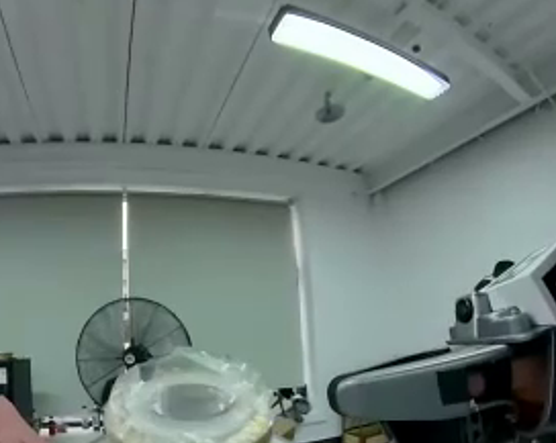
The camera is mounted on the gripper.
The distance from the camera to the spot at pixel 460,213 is 125.3 in.
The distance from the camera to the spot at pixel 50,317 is 84.1 in.
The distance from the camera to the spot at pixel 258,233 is 132.9 in.
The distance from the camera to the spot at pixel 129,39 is 71.6 in.
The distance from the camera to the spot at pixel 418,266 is 138.1 in.
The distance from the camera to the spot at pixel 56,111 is 85.0 in.
